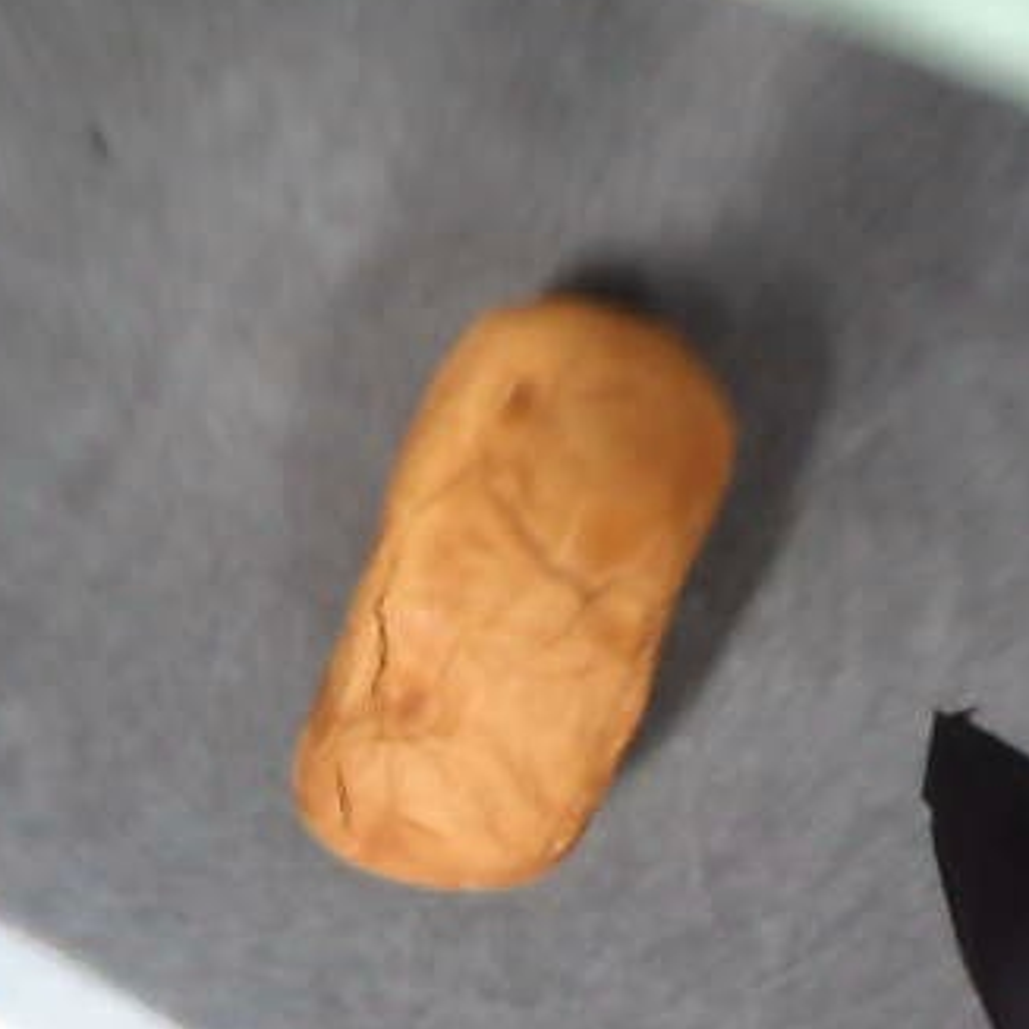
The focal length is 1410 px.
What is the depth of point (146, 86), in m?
0.26
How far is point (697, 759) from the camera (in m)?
0.24
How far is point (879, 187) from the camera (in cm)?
22.9
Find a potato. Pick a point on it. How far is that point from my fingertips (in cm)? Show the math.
Where the fingertips would meet: pixel (446, 769), depth ≈ 12.3 cm
Potato: pixel (520, 590), depth ≈ 19.6 cm
Ahead = object depth - fingertip depth = 19.6 - 12.3 = 7.3 cm
Right of the fingertips ≈ 1.1 cm
Down from the fingertips ≈ -0.7 cm
Straight-line distance = √(ahead² + right² + down²) = √(7.3² + 1.1² + (-0.7)²) = 7.4 cm
